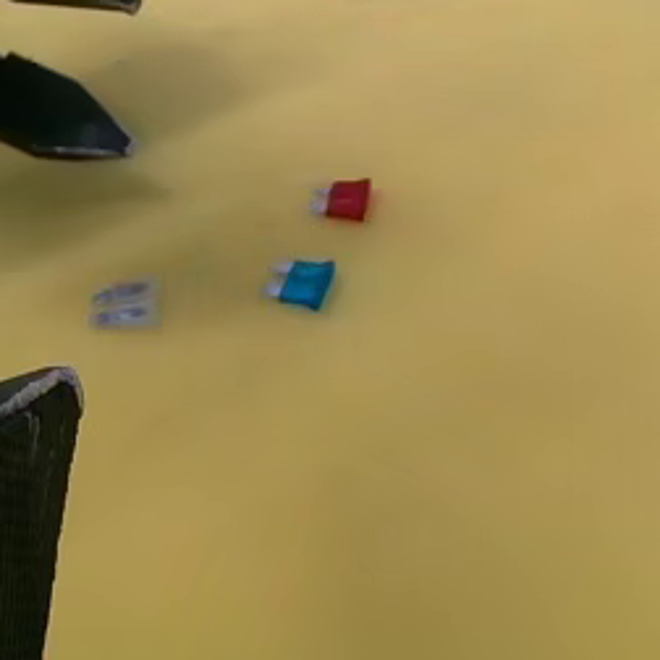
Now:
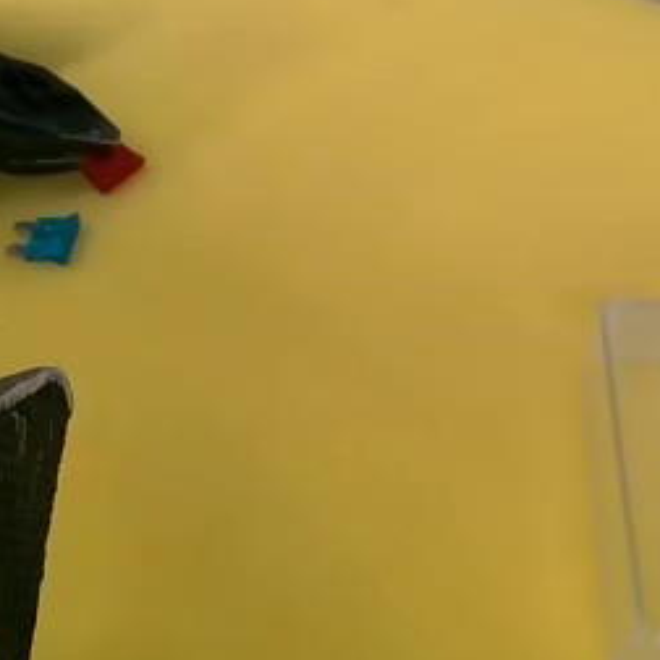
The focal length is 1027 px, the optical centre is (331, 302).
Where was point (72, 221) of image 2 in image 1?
[326, 267]
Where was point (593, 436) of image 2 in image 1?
out of view
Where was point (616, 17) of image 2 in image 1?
out of view
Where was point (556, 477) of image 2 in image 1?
out of view
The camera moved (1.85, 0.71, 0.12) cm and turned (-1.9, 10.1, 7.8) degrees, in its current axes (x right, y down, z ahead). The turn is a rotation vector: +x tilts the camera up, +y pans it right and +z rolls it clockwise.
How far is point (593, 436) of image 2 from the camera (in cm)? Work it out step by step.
Same point in image 1: out of view, so can't triangulate
Depth by eye ~ 23.8 cm
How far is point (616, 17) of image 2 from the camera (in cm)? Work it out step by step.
Same point in image 1: out of view, so can't triangulate
Depth by eye ~ 38.9 cm
